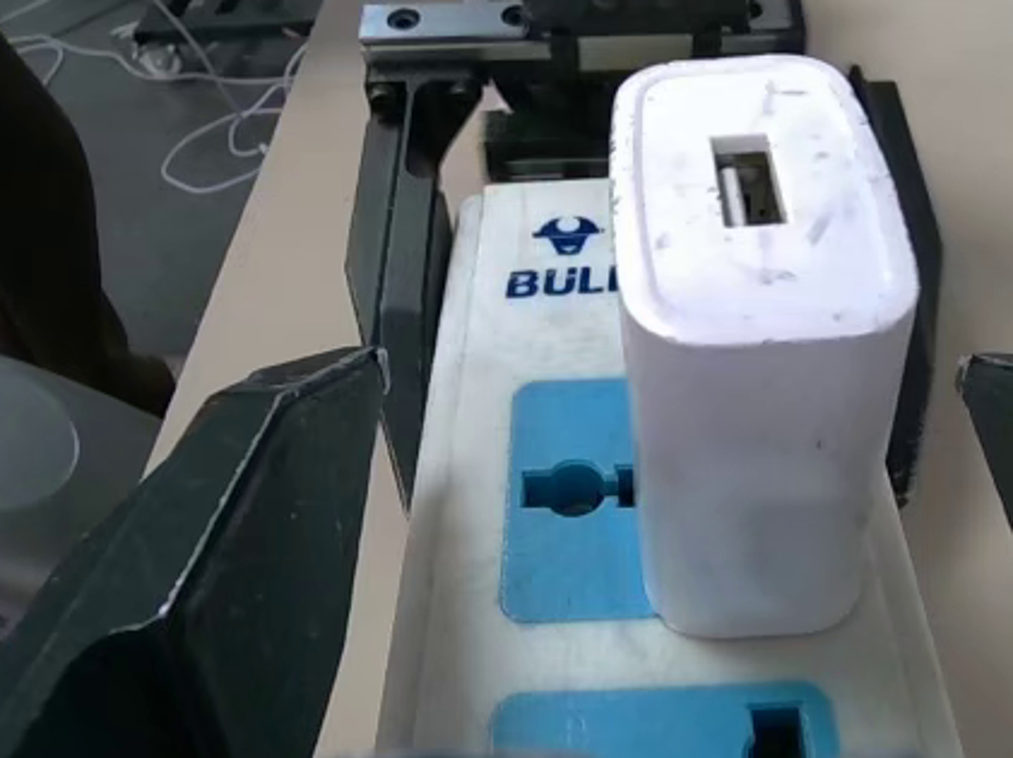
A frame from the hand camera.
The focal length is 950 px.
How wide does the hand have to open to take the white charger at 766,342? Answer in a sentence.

In reality, the white charger at 766,342 is 2.4cm wide.

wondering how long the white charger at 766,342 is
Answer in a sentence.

At its longest, the white charger at 766,342 measures roughly 5.9cm.

